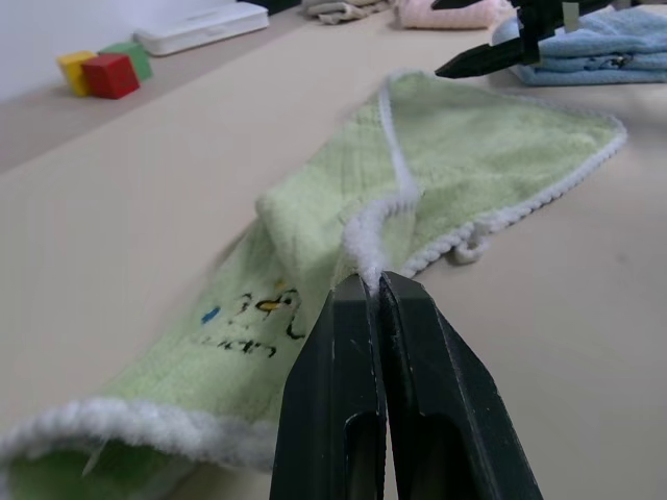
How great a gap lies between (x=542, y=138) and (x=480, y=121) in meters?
0.053

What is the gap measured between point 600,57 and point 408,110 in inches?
8.10

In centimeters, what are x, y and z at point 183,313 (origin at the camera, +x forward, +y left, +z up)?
(21.3, 7.7, -3.2)

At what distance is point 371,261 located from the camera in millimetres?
98

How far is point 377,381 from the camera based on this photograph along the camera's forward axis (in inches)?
2.46

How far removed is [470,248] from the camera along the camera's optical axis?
23.0 cm

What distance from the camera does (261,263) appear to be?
8.70 inches

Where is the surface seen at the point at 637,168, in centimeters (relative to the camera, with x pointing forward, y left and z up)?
(28.4, -21.5, 5.9)

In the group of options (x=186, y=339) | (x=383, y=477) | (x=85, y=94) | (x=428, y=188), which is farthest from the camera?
(x=85, y=94)

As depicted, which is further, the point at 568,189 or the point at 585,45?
the point at 585,45

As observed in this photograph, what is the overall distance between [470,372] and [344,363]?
0.067 ft

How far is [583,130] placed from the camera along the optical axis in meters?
0.320

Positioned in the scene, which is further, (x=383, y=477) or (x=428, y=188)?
(x=428, y=188)

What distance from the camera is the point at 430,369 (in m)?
0.064

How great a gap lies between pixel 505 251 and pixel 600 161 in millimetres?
130

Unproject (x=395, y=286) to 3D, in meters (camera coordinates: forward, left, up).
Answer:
(0.084, -0.013, -0.007)

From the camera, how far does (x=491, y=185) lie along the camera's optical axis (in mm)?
259

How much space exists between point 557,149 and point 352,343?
29.3 cm

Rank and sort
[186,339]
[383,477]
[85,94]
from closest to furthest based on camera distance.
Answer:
[383,477], [186,339], [85,94]

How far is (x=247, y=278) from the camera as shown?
214 mm

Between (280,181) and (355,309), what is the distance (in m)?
0.241

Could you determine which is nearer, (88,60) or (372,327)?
(372,327)

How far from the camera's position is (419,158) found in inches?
11.85
